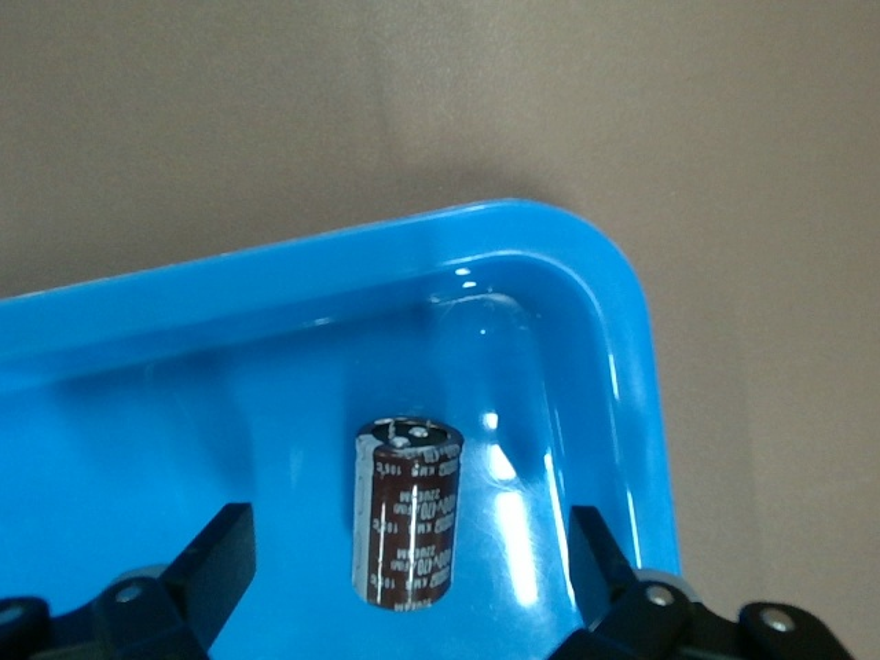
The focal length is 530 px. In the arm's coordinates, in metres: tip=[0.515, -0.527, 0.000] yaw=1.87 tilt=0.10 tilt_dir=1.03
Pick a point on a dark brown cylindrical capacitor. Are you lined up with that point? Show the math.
Dark brown cylindrical capacitor: pixel (407, 457)
Spot straight below the gripper: (410, 537)
Error right in the image ≈ 0.000 m
Error up in the image ≈ 0.036 m
Image right, in the arm's axes = (cos(yaw), sin(yaw)) = (cos(1.87), sin(1.87)) = (-0.295, 0.956)
Image up, in the arm's axes = (-sin(yaw), cos(yaw)) = (-0.956, -0.295)
Move = error right × image right + error up × image up = 0.000 × (-0.295, 0.956) + 0.036 × (-0.956, -0.295) = (-0.034, -0.011) m
Goal = tip + move = (0.515, -0.527) + (-0.034, -0.011) = (0.481, -0.538) m
Length of the move = √((-0.034)² + (-0.011)²) = 0.036 m
Lined up (within 0.02 m)? 0.036 ≥ 0.02, so no
